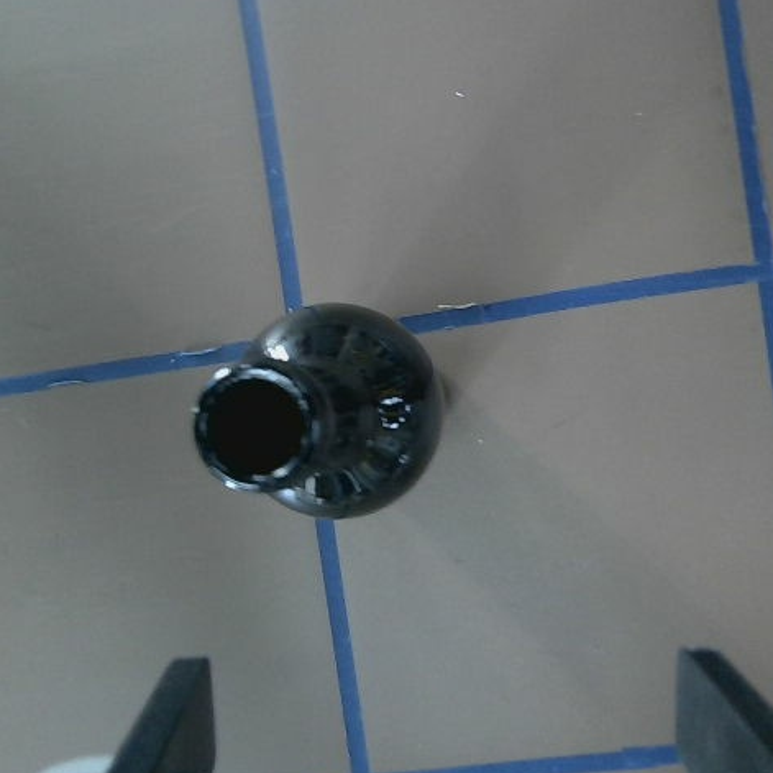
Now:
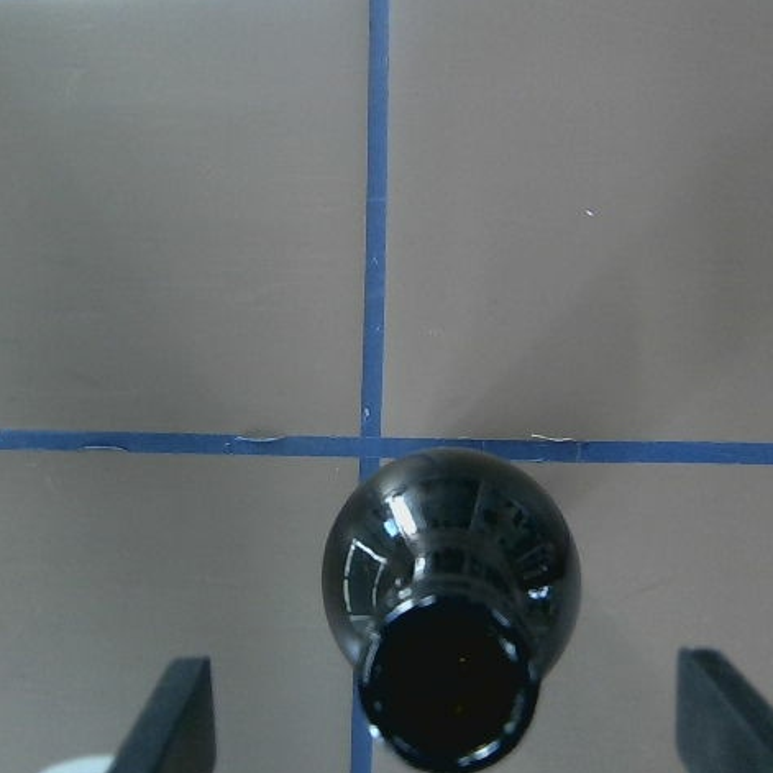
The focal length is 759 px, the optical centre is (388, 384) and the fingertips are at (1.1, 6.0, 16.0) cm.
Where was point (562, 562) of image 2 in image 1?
[422, 387]
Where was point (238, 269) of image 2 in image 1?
[153, 202]
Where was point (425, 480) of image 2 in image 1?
[305, 326]
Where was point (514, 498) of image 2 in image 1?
[381, 338]
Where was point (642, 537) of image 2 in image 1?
[549, 380]
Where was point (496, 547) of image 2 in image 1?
[357, 375]
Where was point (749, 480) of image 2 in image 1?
[636, 313]
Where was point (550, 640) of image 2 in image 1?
[418, 446]
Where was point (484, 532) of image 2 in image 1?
[351, 363]
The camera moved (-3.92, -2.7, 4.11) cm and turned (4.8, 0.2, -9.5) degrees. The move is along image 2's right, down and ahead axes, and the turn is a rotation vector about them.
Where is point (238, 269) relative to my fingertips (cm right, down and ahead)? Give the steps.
Match in image 1: (153, 202)
Lens distortion: small
With the camera's turn undone = (153, 202) rotated by (-4.8, -0.2, 9.5) degrees = (182, 232)
Shift in x = 182 - 238 = -56 px
Pixels from centre = 182 - 388 = -206 px
Depth = (focal length * move right - pixels from centre * move ahead) / shift = (759 * (-3.92) - (-206) * 4.11) / (-56) = (-2975.28 - (-846.66)) / (-56) = -2128.62 / (-56) = 38.0 cm
Right of the camera = (x - centre x) * depth / focal length = (238 - 388) * 38.0 / 759 = -7.5 cm
Down from the camera = (y - centre y) * depth / focal length = (269 - 384) * 38.0 / 759 = -5.8 cm
Offset = (right, down, depth) - fingertips = (-7.5, -5.8, 38.0) - (1.1, 6.0, 16.0) = (-8.6, -11.8, 22.0) cm
Between the fingers? no
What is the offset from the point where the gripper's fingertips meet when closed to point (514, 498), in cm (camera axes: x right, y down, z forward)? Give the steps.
Match in image 1: (381, 338)
Lens distortion: small
With the camera's turn undone = (381, 338) rotated by (-4.8, -0.2, 9.5) degrees = (381, 401)
Shift in x = 381 - 514 = -133 px
Pixels from centre = 381 - 388 = -7 px
Depth = (focal length * move right - pixels from centre * move ahead) / shift = (759 * (-3.92) - (-7) * 4.11) / (-133) = (-2975.28 - (-28.77)) / (-133) = -2946.51 / (-133) = 22.2 cm
Right of the camera = (x - centre x) * depth / focal length = (514 - 388) * 22.2 / 759 = 3.7 cm
Down from the camera = (y - centre y) * depth / focal length = (498 - 384) * 22.2 / 759 = 3.3 cm
Offset = (right, down, depth) - fingertips = (3.7, 3.3, 22.2) - (1.1, 6.0, 16.0) = (2.6, -2.7, 6.2) cm
Between the fingers? no
